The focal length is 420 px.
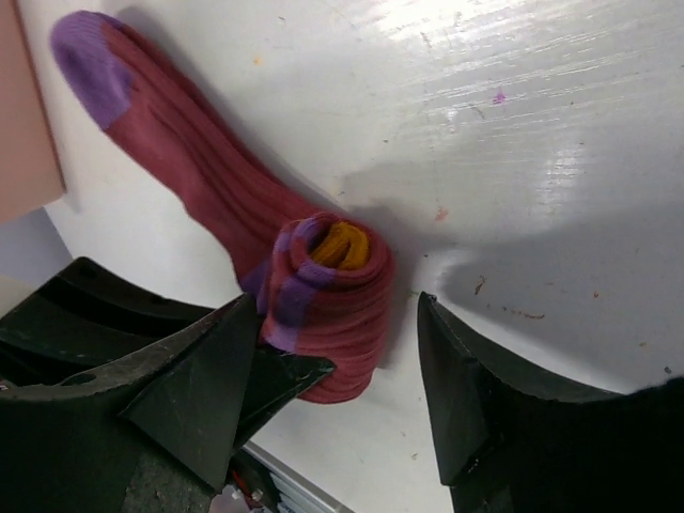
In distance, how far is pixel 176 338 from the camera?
10.2cm

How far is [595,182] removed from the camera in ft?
0.338

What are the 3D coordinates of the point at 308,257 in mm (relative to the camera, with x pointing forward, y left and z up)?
(148, 15, -1)

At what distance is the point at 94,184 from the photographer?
1.196 ft

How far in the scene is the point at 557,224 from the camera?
0.114 metres

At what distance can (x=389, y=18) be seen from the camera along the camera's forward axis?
0.388ft

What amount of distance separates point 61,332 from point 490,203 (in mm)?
161

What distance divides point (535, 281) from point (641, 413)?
0.094 m

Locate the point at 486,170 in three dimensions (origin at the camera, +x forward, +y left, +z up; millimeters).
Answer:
(121, -39, 24)

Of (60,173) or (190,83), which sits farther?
(60,173)

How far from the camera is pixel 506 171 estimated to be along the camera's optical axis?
0.384 feet

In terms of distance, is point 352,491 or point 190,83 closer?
point 190,83

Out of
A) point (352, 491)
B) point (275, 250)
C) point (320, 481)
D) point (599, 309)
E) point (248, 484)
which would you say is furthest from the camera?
point (248, 484)

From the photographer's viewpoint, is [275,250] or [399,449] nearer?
[275,250]

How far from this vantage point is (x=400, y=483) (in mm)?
247

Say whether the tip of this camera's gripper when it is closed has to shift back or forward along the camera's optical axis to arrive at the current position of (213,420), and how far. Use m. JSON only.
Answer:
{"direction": "back", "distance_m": 0.046}

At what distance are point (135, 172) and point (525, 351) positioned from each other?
0.892 ft

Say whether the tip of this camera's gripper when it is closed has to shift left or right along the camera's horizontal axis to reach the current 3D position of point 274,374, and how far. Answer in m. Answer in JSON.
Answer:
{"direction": "left", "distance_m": 0.027}

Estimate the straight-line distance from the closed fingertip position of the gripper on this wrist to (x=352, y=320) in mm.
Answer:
11

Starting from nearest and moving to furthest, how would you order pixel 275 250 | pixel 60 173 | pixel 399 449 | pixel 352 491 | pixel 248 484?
pixel 275 250 < pixel 399 449 < pixel 352 491 < pixel 60 173 < pixel 248 484

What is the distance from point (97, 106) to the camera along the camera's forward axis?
21.8 centimetres

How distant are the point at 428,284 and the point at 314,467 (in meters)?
0.240

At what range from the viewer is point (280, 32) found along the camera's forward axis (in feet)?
0.482

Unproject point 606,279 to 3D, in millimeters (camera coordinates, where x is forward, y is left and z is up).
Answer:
(112, -69, -7)

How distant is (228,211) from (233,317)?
9.4 cm

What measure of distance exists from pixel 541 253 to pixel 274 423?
0.288 metres

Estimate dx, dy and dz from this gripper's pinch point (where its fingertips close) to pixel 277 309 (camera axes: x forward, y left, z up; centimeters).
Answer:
(0.6, 2.2, -0.2)
